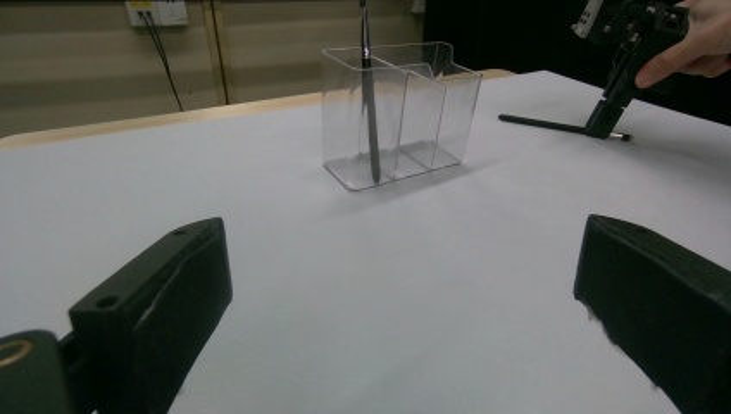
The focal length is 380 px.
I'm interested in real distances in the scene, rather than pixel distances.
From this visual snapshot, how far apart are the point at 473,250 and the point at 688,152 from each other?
0.340 m

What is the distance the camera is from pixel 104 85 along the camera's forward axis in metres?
1.208

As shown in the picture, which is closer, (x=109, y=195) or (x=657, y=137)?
(x=109, y=195)

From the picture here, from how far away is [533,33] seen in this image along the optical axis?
1246 mm

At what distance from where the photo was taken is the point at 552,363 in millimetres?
191

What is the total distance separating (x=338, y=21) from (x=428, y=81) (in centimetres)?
145.0

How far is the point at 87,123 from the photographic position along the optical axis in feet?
4.043

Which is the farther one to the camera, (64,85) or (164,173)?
(64,85)

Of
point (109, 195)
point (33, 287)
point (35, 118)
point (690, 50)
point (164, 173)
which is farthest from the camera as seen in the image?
point (35, 118)

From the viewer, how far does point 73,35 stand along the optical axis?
1104mm

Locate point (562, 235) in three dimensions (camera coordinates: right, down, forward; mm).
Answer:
(148, 21, 281)

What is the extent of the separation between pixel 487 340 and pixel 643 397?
75mm

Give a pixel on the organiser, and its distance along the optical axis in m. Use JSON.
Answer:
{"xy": [400, 111], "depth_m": 0.289}

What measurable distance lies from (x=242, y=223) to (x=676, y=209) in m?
0.361

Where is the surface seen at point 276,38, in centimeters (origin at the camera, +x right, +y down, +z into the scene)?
(-35.0, -65.9, 145.6)

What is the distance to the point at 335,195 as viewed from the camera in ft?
1.007

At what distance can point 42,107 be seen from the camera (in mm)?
1145

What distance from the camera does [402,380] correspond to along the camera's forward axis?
17.9 cm
